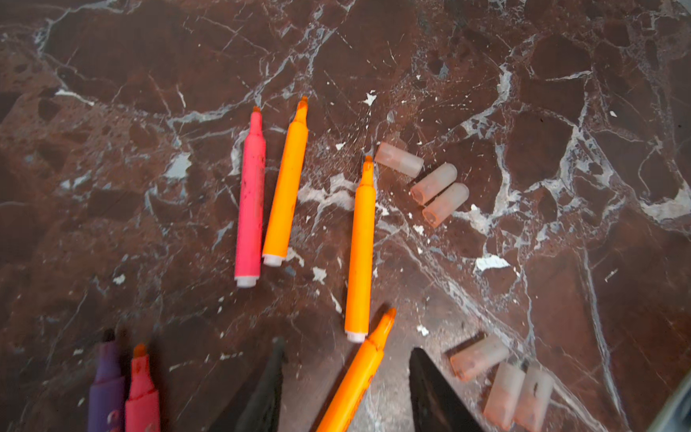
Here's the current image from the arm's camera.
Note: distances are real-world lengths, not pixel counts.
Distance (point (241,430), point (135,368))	13.5 centimeters
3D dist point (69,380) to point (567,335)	33.1 centimeters
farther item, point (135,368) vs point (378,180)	point (378,180)
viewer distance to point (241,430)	6.3 centimeters
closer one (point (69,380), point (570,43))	point (69,380)
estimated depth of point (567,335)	20.1 centimeters
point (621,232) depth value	22.7 centimeters
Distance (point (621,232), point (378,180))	21.6 centimeters
